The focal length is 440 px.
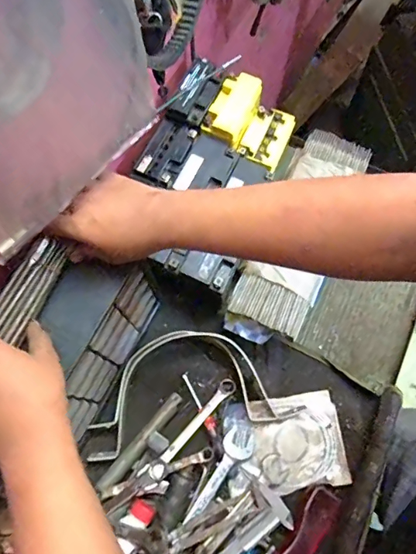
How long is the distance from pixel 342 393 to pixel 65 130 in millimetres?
516

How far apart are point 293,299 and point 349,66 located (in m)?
0.96

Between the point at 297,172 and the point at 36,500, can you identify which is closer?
the point at 36,500

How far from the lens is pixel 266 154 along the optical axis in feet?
2.32

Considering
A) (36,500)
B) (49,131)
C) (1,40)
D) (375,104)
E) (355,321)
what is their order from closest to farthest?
(1,40), (36,500), (49,131), (355,321), (375,104)

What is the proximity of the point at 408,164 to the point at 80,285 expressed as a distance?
3.649 ft

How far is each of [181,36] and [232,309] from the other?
0.35m

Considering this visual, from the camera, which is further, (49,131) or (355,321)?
(355,321)

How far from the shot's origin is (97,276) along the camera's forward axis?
0.51m

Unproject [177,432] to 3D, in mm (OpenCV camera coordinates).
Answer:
(-43, 220, 640)

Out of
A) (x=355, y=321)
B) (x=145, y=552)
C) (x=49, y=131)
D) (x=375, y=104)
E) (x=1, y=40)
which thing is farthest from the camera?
(x=375, y=104)

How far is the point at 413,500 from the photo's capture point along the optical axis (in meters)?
0.55

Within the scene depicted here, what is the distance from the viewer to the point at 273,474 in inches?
23.86

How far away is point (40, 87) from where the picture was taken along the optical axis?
1.134 ft

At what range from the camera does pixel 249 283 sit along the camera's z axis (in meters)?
0.64

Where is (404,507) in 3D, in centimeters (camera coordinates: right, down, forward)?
(24.3, 28.5, 55.4)

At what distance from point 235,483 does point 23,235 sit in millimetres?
432

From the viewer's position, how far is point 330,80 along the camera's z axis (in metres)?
1.34

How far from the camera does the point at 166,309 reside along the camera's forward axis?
2.234ft

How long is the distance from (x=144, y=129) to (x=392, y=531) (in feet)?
1.84

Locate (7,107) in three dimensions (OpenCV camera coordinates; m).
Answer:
(-0.149, -0.126, 0.330)

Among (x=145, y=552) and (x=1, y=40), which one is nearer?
(x=1, y=40)

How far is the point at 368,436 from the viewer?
627 mm
